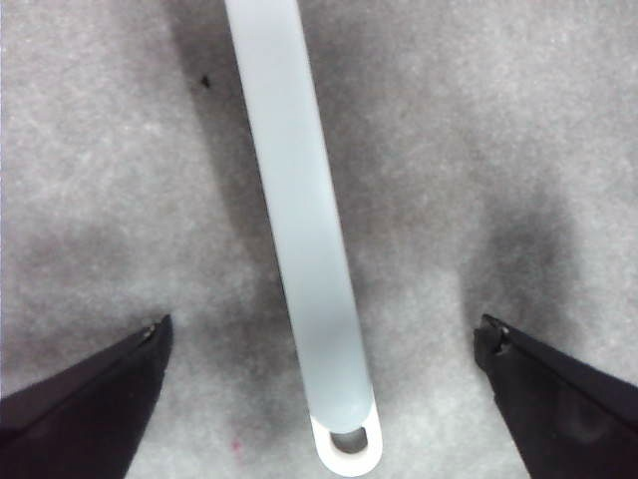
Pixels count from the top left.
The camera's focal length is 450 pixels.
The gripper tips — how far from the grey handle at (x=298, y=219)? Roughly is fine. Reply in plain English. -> It's 3 cm.
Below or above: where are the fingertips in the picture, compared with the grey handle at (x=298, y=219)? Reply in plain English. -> The fingertips appear below the grey handle at (x=298, y=219) in the picture.
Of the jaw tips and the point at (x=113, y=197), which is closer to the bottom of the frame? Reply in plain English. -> The jaw tips are nearer the bottom of the frame than the point at (x=113, y=197).
